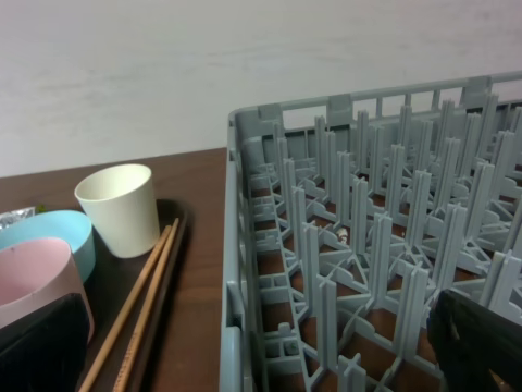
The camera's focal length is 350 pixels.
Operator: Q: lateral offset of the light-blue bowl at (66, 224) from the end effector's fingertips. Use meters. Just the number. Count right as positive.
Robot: -0.207
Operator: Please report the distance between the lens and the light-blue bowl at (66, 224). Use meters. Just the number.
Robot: 0.387
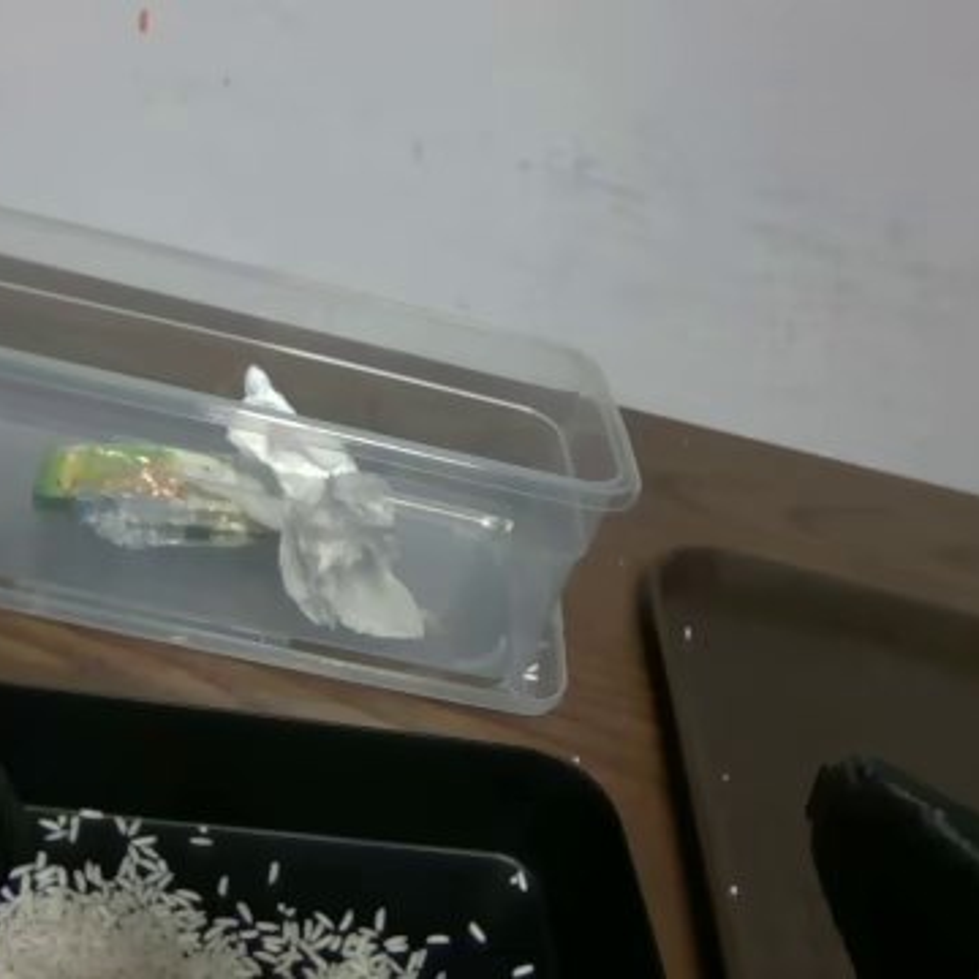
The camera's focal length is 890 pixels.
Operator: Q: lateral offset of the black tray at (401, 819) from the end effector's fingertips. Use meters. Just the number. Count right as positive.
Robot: -0.003
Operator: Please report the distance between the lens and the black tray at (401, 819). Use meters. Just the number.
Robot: 0.277
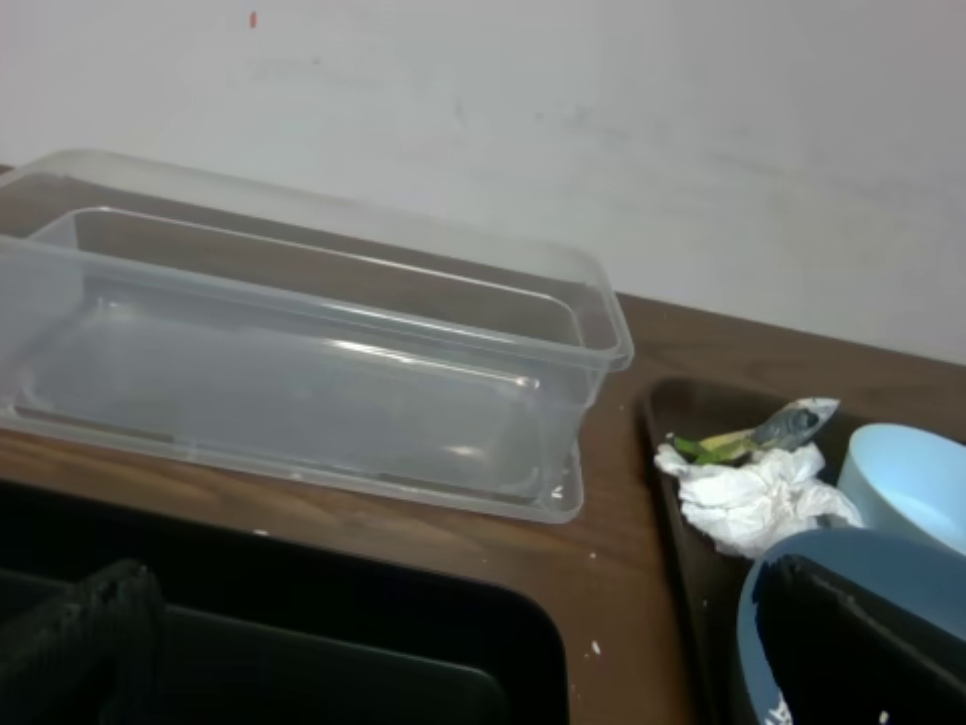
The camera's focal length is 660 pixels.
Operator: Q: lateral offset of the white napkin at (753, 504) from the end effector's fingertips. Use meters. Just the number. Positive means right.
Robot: 0.160
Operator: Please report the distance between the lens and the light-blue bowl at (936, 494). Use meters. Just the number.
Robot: 0.397
